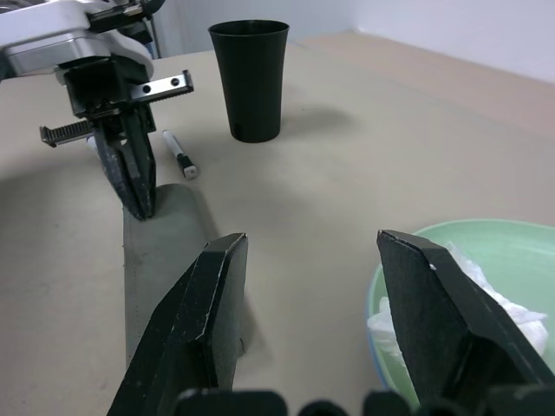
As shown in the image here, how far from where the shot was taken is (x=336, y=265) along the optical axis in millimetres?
237

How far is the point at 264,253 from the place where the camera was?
25.0 centimetres

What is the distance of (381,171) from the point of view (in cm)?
33.0

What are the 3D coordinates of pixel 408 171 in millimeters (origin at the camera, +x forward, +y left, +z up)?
(329, -132, 35)

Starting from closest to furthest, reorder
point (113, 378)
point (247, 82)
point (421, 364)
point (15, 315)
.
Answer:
1. point (421, 364)
2. point (113, 378)
3. point (15, 315)
4. point (247, 82)

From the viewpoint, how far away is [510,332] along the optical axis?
2.39 inches

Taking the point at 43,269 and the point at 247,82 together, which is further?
the point at 247,82

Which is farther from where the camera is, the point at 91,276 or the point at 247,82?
the point at 247,82

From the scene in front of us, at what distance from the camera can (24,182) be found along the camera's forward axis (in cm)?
34.0

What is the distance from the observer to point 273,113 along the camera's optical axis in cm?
37.1

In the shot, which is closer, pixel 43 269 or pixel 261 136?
pixel 43 269

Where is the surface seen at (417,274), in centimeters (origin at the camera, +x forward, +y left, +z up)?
(7.7, -3.3, -1.5)

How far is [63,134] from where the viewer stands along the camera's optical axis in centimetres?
24.4

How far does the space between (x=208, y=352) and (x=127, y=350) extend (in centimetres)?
13.3

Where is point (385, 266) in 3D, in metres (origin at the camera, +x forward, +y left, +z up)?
(0.100, -0.033, -0.017)

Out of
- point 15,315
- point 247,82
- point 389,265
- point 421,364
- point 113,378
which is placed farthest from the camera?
point 247,82

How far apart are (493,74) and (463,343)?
643 millimetres

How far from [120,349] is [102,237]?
10.7cm

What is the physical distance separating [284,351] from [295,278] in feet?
0.172

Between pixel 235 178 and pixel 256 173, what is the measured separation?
0.021 metres

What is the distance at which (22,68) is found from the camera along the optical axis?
0.168 m

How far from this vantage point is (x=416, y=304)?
7.6 centimetres

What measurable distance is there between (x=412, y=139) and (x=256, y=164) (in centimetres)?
17.8
